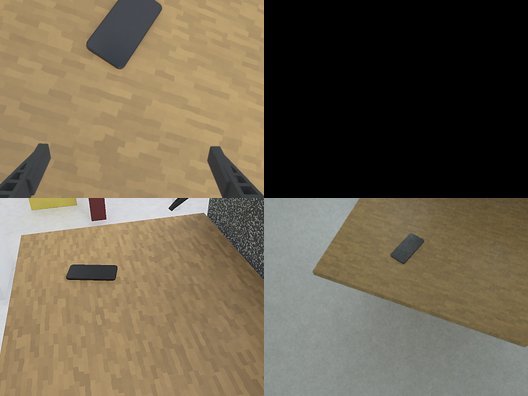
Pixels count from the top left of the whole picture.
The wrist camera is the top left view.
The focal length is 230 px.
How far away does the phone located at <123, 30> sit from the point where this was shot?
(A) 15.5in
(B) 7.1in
(A)
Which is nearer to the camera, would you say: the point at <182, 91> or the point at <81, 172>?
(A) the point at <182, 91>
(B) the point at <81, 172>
(B)
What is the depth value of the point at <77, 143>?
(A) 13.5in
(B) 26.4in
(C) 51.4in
(A)
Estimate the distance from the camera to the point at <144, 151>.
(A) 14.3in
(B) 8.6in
(A)
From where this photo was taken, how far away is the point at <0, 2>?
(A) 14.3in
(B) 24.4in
(A)
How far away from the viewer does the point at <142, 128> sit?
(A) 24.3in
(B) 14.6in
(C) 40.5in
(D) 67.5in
(B)
